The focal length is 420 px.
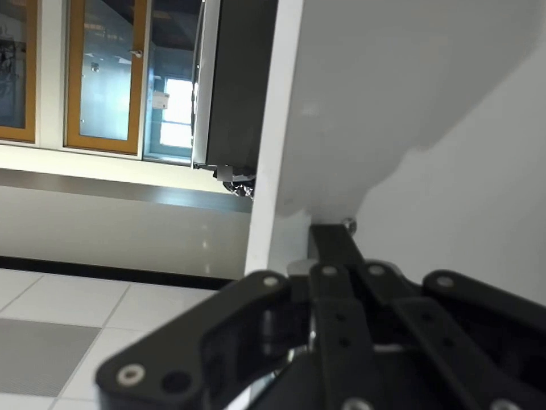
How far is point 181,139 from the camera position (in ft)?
16.081

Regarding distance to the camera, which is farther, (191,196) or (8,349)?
(191,196)

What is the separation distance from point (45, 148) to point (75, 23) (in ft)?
4.973

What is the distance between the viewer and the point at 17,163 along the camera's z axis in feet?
14.187

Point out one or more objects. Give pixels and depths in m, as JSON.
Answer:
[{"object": "small round metal fitting", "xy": [350, 225], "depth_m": 0.174}]

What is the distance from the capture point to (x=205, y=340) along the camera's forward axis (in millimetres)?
95

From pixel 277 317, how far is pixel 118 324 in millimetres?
2398

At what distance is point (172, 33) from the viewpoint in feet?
15.660

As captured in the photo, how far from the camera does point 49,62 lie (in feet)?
15.677

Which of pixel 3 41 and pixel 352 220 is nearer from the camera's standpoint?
pixel 352 220

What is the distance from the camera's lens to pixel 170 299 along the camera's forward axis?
8.861ft

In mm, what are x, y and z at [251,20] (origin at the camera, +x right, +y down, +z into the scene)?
(-104, -860, 1943)

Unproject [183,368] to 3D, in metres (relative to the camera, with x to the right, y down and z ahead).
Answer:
(-0.019, 0.035, 0.087)

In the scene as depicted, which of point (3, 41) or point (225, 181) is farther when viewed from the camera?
point (3, 41)

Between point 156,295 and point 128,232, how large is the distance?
0.565 m

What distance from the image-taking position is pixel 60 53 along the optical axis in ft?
15.650

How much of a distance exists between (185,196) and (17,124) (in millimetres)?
3038

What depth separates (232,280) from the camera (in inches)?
120.54
